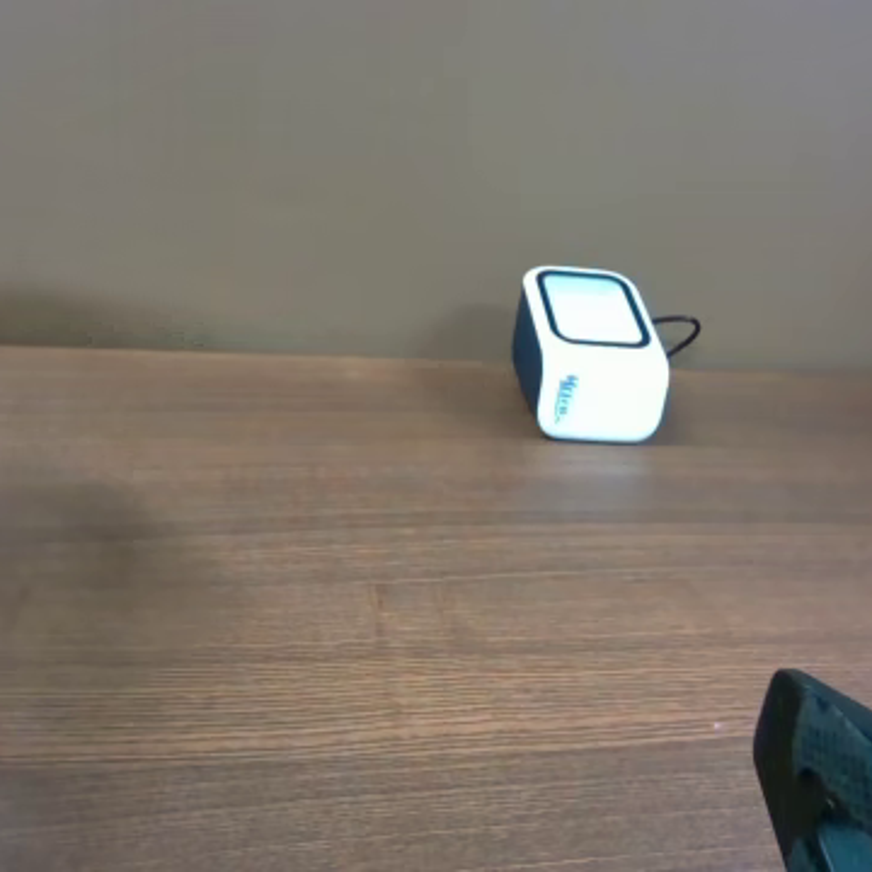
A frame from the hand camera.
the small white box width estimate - 0.112 metres
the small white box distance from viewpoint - 0.524 metres
